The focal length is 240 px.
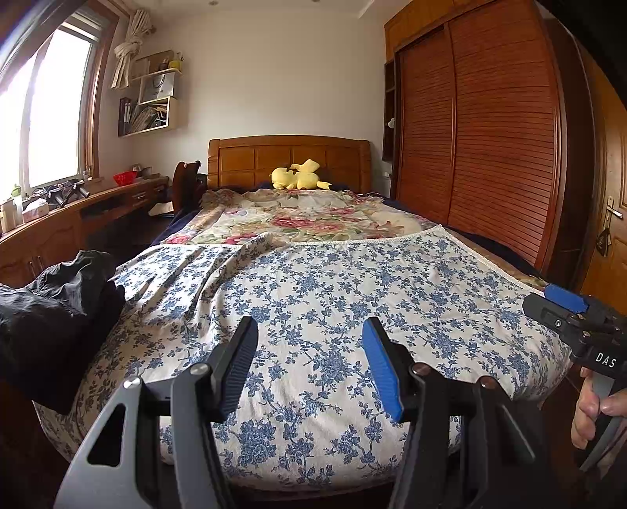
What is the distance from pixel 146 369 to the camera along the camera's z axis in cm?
30.5

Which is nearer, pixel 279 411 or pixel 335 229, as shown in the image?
pixel 279 411

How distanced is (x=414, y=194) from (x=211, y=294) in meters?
1.529

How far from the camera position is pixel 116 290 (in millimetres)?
440

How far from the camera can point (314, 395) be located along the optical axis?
303 millimetres

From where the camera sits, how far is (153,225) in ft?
4.593

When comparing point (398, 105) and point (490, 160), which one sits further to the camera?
point (398, 105)

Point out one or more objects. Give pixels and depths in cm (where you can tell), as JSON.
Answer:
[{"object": "desk", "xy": [78, 211]}, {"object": "pink-flowered cover", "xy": [305, 222], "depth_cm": 123.2}, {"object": "yellow plush toy", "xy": [298, 178], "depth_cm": 181.7}, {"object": "wooden wardrobe", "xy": [490, 137], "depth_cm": 78.7}]

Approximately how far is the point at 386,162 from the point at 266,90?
1.331 meters

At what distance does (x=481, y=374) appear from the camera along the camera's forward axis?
0.289 meters

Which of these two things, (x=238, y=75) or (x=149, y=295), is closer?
(x=149, y=295)

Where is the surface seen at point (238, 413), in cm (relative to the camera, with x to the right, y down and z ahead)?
(-9.4, 19.8, 25.7)

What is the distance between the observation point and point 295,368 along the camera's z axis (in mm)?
359

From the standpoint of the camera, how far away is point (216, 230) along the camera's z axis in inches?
41.56

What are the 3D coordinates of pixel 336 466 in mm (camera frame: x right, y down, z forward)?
(30, 246, 207)

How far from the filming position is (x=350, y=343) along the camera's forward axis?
42.6cm

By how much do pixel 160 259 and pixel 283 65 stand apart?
199.2cm

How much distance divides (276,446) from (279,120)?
2.208m
